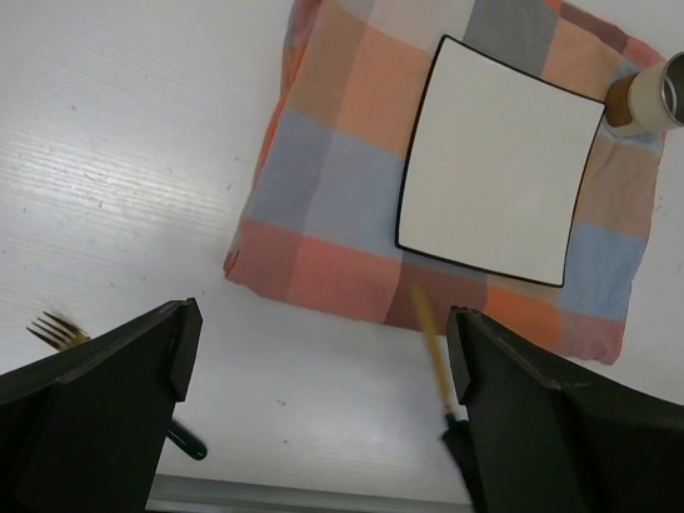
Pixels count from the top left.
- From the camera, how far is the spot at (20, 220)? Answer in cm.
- About 39.7 centimeters
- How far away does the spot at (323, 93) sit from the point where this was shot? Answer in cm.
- About 44.6 centimeters
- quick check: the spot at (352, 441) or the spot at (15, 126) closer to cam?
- The spot at (15, 126)
